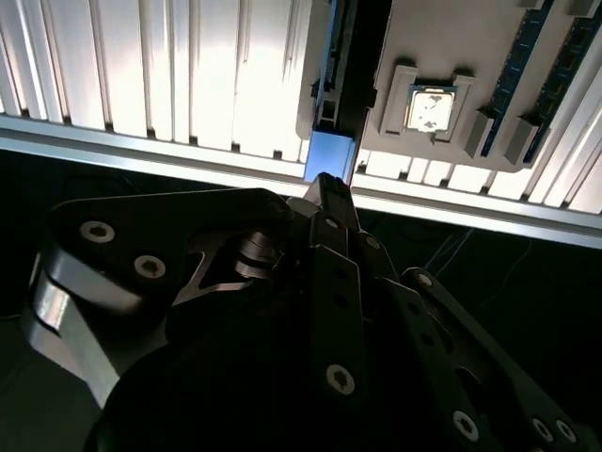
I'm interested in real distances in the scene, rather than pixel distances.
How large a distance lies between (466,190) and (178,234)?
32.9 cm

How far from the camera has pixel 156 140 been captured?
0.347m

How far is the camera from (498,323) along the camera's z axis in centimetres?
156.5

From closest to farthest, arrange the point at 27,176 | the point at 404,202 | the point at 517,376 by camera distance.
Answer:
the point at 517,376 → the point at 404,202 → the point at 27,176

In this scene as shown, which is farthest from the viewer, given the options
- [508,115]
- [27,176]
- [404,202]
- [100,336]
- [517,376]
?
[27,176]

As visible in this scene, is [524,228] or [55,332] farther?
[524,228]

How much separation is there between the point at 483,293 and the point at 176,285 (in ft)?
5.346

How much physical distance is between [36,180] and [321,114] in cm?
150.9

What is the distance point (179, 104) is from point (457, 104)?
236mm

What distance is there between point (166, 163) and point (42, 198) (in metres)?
1.303

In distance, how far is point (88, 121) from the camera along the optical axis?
1.124 ft

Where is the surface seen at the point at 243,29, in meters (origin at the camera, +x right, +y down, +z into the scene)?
(-0.045, -0.155, 0.294)

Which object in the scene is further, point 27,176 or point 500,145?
point 27,176

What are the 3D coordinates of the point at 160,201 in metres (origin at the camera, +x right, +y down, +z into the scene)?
(-0.034, -0.005, 0.090)

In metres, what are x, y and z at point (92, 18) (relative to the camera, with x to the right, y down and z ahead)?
(-0.167, -0.166, 0.296)

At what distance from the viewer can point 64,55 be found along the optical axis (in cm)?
31.2

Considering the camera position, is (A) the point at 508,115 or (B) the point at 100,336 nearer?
(B) the point at 100,336

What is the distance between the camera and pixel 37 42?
1.013 feet

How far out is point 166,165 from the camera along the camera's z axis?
35.8 cm

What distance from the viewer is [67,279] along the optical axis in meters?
0.069

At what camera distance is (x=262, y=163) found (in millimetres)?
354

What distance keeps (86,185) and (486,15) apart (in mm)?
1388

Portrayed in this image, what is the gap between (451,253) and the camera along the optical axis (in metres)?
1.400
